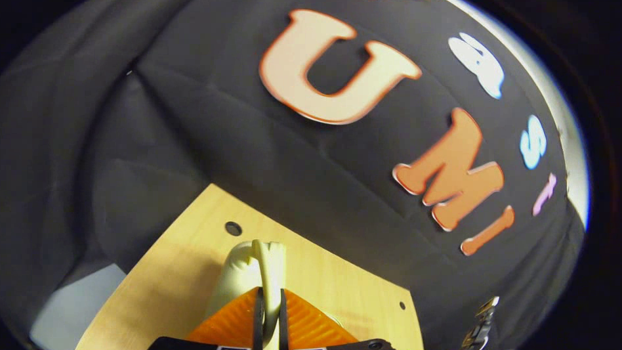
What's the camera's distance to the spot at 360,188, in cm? 64cm or so.
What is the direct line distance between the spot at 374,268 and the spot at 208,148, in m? I'd say 0.89m.
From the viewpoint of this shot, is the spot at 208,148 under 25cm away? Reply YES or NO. NO
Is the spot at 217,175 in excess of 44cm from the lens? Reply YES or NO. YES
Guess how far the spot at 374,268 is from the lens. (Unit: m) Depth: 0.85m.
